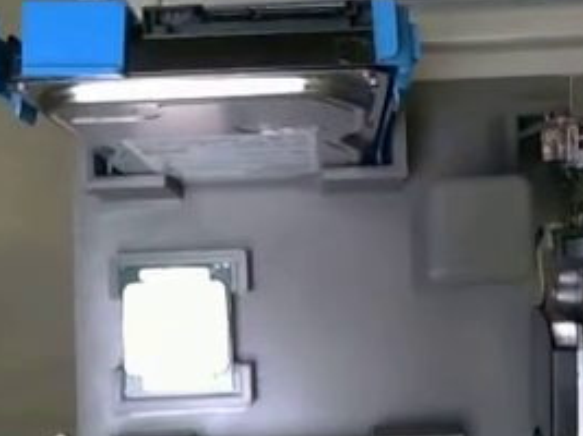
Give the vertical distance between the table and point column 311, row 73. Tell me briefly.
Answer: Its height is 0.151 m.
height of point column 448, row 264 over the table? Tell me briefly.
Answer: Its height is 0.137 m.
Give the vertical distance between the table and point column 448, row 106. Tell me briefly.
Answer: Its height is 0.000 m.
